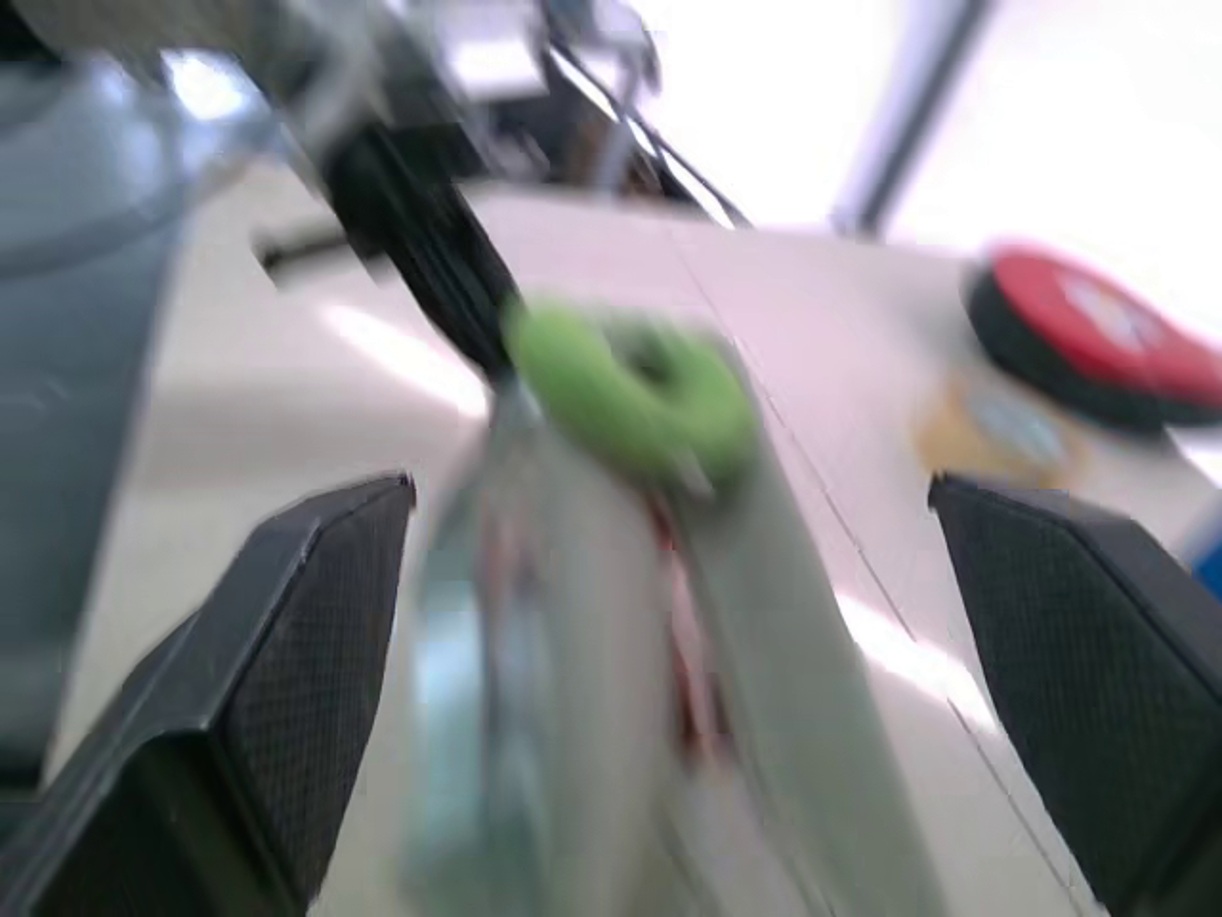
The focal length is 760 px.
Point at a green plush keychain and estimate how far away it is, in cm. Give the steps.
Pixel: (634, 419)
Endpoints: (526, 381), (754, 419)
Size in the image = √((754 − 526)² + (419 − 381)²) = 231 px
Actual size ≈ 5.7 cm
Depth = focal length × actual size ÷ size in the image = 760 × 5.7 ÷ 231 = 18.8 cm
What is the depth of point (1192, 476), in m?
0.615
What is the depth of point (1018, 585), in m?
0.082
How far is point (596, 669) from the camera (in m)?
0.161
